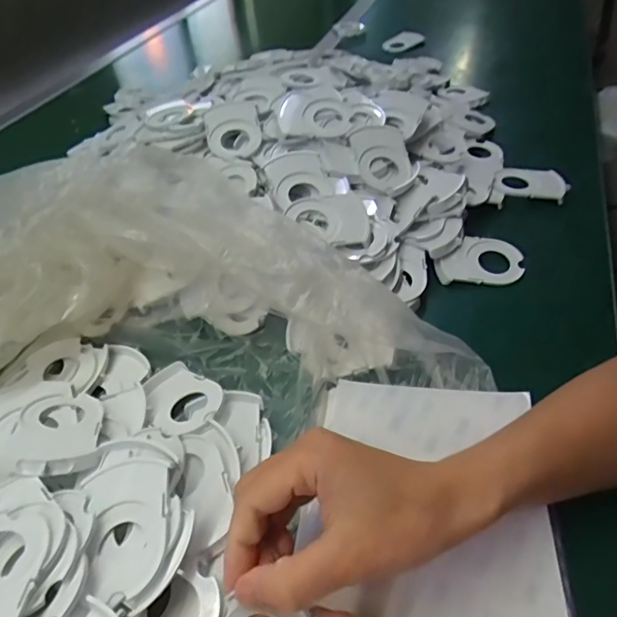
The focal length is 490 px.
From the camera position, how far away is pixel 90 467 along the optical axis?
316mm

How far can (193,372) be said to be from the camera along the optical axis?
39.8cm

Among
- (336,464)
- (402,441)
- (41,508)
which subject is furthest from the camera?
(402,441)

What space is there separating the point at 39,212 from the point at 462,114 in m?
0.54

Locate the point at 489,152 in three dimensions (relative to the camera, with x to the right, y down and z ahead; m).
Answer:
(0.220, -0.189, 0.591)

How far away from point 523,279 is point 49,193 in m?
0.41

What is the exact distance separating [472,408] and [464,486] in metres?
0.11

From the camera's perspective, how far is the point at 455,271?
1.466 feet

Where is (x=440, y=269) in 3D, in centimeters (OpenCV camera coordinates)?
(12.2, -3.6, 45.0)

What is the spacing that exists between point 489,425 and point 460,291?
0.15 metres

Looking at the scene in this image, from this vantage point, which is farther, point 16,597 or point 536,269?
point 536,269

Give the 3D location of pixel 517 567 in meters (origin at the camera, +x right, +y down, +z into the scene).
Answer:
(0.118, 0.146, 0.275)

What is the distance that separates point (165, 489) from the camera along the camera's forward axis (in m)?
0.29

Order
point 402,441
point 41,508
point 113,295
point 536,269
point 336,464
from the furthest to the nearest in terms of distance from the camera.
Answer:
point 536,269 → point 113,295 → point 402,441 → point 41,508 → point 336,464

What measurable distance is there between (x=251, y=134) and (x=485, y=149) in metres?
0.29

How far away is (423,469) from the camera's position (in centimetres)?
23.9

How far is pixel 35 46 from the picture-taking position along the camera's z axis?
7.103 feet

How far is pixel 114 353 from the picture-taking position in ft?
1.38

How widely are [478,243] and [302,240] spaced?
18.4 cm

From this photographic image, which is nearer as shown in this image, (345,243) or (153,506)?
(153,506)

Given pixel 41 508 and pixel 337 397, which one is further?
pixel 337 397

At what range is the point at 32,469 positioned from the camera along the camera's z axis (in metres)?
0.30

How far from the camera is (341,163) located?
0.47m
